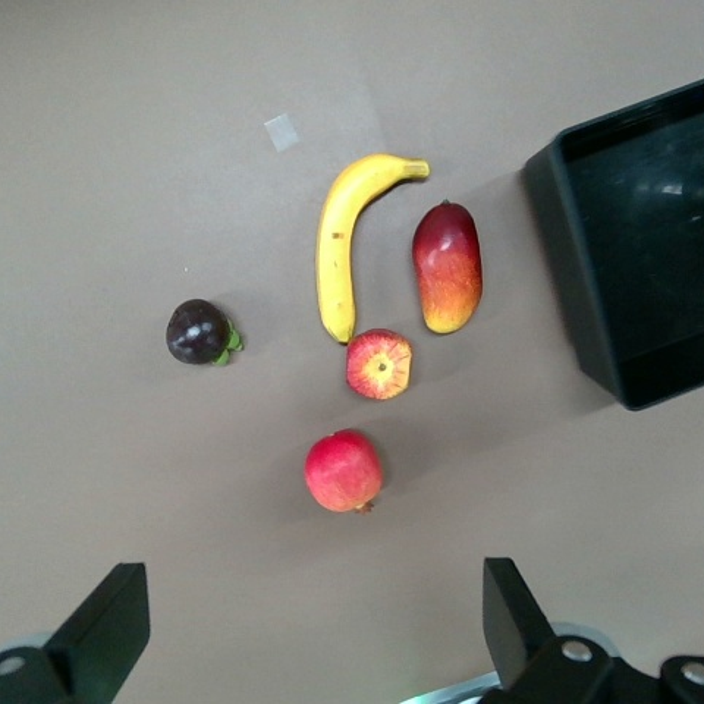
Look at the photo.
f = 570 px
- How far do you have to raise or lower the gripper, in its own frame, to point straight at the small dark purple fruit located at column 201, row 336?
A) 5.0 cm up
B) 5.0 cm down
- A) 5.0 cm up
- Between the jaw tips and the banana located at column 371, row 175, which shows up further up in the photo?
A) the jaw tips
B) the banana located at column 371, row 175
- B) the banana located at column 371, row 175
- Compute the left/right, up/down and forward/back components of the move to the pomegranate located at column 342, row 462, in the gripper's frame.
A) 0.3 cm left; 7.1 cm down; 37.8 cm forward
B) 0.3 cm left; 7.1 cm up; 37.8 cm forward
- A) 0.3 cm left; 7.1 cm down; 37.8 cm forward
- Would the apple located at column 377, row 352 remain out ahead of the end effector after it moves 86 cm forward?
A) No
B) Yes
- A) No
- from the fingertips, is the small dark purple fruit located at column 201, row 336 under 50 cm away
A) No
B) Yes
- B) Yes
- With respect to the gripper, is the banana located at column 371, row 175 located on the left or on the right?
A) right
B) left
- A) right
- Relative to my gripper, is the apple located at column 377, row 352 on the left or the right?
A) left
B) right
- B) right
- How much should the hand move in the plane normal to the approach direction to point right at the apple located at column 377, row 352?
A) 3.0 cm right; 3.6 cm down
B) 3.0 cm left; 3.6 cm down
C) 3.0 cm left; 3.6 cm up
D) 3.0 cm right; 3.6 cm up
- D) 3.0 cm right; 3.6 cm up
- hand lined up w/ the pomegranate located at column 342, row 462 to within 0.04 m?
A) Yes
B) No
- B) No
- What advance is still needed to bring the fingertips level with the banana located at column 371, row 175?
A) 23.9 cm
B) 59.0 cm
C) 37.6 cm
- C) 37.6 cm
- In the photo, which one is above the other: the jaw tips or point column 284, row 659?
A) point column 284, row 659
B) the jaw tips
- B) the jaw tips
